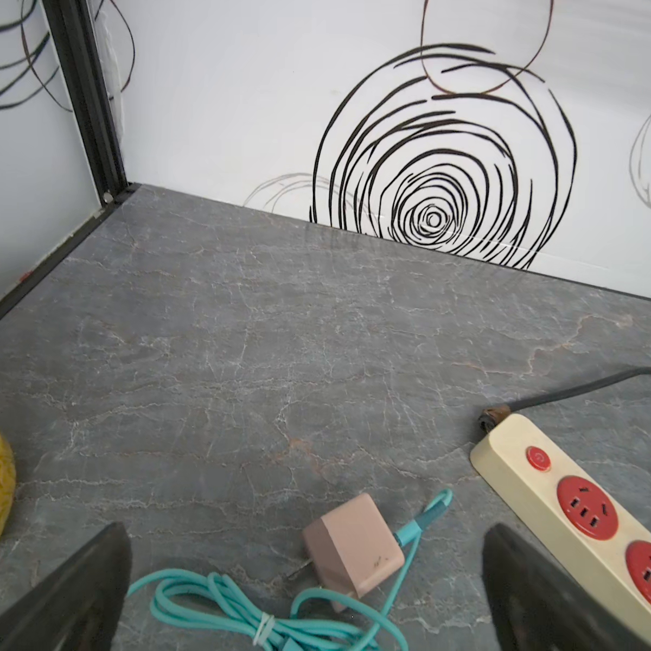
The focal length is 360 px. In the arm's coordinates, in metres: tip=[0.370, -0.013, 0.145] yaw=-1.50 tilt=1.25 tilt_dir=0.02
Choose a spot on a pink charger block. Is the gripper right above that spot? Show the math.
Pink charger block: at (355, 548)
Spot straight below the gripper: (272, 620)
Error right in the picture ≈ 0.043 m
Error up in the picture ≈ 0.030 m
Picture right, in the arm's axes = (cos(yaw), sin(yaw)) = (cos(-1.50), sin(-1.50)) = (0.071, -0.997)
Picture up, in the arm's axes = (-sin(yaw), cos(yaw)) = (0.997, 0.071)
Move = error right × picture right + error up × picture up = 0.043 × (0.071, -0.997) + 0.030 × (0.997, 0.071) = (0.033, -0.041) m
Target = tip + move = (0.370, -0.013) + (0.033, -0.041) = (0.403, -0.054) m
Length of the move = √(0.033² + (-0.041)²) = 0.053 m
Lined up (within 0.02 m)? 0.053 ≥ 0.02, so no
